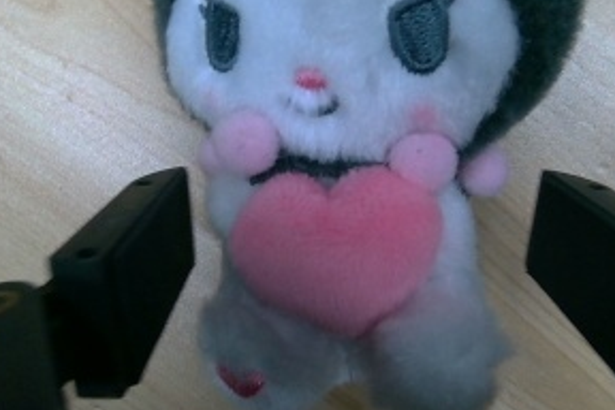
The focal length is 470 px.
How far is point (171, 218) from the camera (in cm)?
8.2
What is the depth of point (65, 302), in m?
0.062
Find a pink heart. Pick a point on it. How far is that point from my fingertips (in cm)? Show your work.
Where the fingertips would meet: at (358, 206), depth ≈ 11.2 cm
Pink heart: at (347, 180), depth ≈ 6.6 cm
Ahead = object depth − fingertip depth = 6.6 − 11.2 = -4.6 cm
Right of the fingertips ≈ -0.5 cm
Down from the fingertips ≈ -0.6 cm
Distance = √(ahead² + right² + down²) = √((-4.6)² + (-0.5)² + (-0.6)²) = 4.7 cm
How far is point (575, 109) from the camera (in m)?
0.112
